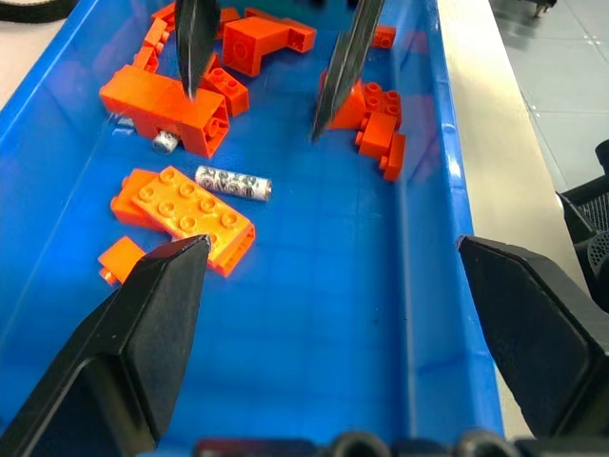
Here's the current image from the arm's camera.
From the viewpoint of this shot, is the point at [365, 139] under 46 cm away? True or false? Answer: true
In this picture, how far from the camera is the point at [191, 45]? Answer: I'd estimate 17.6 cm.
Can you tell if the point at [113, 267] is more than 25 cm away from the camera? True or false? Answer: false
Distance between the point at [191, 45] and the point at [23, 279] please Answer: My estimate is 14.2 cm.
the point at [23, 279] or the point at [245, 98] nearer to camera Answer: The nearer one is the point at [23, 279].
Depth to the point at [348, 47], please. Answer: Depth: 16.6 cm.
